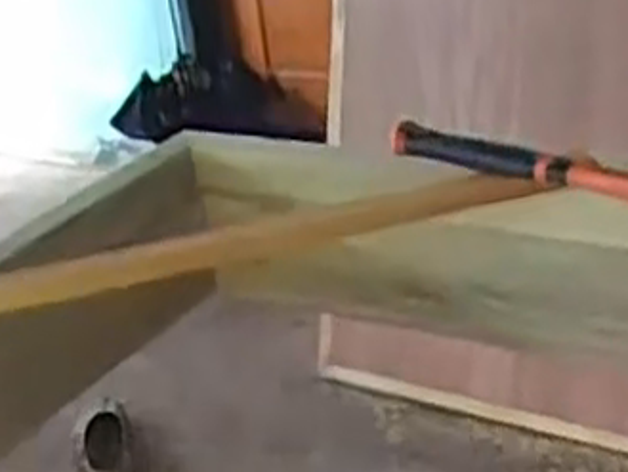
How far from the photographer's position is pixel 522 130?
213.5 cm

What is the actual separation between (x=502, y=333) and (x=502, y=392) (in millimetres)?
1399

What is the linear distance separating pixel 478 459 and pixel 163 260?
4.921 feet

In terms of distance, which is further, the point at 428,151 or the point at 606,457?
the point at 606,457

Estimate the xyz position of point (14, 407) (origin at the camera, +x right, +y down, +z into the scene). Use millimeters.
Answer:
(-272, 156, 1192)

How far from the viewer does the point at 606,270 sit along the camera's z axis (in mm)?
1142

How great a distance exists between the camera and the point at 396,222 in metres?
1.13

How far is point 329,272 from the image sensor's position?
1231 mm

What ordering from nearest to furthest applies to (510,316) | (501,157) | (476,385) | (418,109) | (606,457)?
(501,157) → (510,316) → (418,109) → (606,457) → (476,385)

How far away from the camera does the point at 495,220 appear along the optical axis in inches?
44.60

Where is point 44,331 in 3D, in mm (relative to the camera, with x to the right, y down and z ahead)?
(-225, 80, 1100)

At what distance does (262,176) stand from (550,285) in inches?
12.17

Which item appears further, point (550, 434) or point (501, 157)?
point (550, 434)

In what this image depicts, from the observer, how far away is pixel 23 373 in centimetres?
115.3

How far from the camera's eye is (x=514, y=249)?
3.799 feet

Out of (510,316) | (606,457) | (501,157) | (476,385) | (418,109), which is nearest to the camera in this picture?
(501,157)

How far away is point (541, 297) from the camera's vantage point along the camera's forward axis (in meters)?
1.20

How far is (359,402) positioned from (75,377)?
1746 millimetres

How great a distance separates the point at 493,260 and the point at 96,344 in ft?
1.16

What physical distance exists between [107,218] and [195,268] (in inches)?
6.81

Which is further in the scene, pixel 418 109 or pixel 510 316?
pixel 418 109

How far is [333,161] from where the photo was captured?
4.228 feet

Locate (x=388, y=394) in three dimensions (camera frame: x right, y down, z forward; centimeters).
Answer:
(15.1, 32.3, 272.5)
